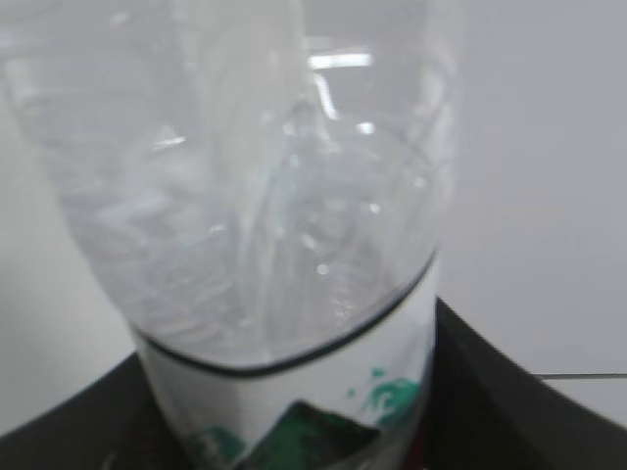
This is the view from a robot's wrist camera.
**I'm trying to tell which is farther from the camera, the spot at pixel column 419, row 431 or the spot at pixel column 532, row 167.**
the spot at pixel column 532, row 167

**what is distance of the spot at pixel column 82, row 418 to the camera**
6.9 cm

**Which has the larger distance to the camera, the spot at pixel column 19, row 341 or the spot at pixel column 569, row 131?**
the spot at pixel column 569, row 131

